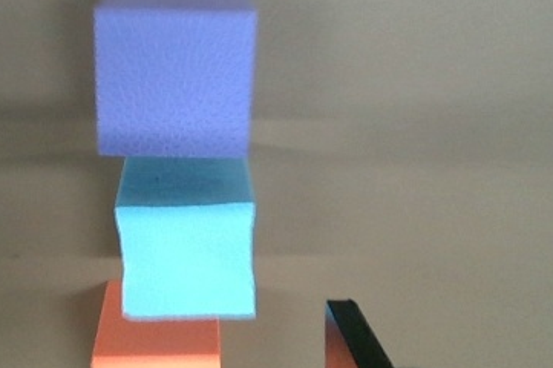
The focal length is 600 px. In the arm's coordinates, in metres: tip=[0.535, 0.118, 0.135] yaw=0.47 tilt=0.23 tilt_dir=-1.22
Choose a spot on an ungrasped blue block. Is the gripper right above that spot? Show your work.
Ungrasped blue block: pixel (184, 209)
Spot straight below the gripper: (161, 226)
Offset right in the picture: about 0.008 m
Offset up in the picture: about 0.007 m
Picture right, in the arm's axes = (cos(yaw), sin(yaw)) = (cos(0.47), sin(0.47)) = (0.892, 0.453)
Picture up, in the arm's axes = (-sin(yaw), cos(yaw)) = (-0.453, 0.892)
Move = offset right * picture right + offset up * picture up = 0.008 * (0.892, 0.453) + 0.007 * (-0.453, 0.892) = (0.004, 0.010) m
Goal = tip + move = (0.535, 0.118) + (0.004, 0.010) = (0.539, 0.128) m
Distance to move = sqrt(0.004^2 + 0.010^2) = 0.011 m
Lined up (within 0.02 m)? 0.011 < 0.02, so yes
